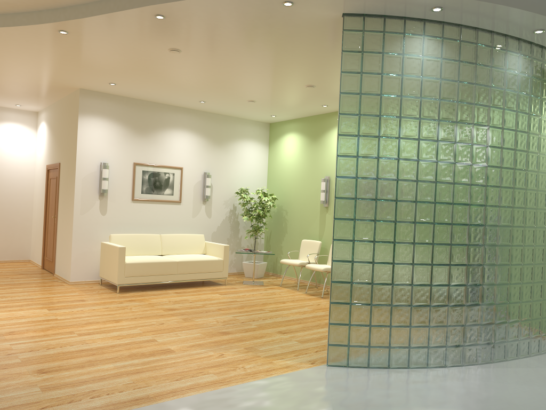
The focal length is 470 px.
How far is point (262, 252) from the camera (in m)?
9.03
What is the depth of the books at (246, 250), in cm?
914.1
